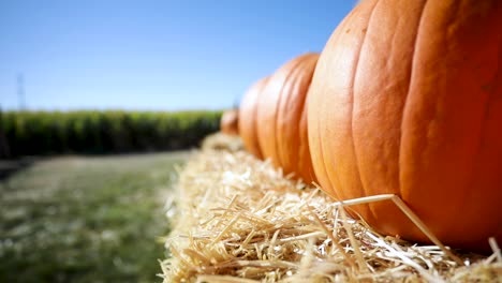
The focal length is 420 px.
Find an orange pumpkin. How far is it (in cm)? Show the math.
Location: (288, 117)
Edges: (285, 173), (291, 60)
Span in the image = sqrt((291 - 285)**2 + (173 - 60)**2) = 113 px
True span ~ 25.0 cm
Distance = focal length * true span / span in the image = 420 * 25.0 / 113 = 92.9 cm
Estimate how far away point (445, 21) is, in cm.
48.7
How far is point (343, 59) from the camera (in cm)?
56.3
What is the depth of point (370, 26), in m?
0.546
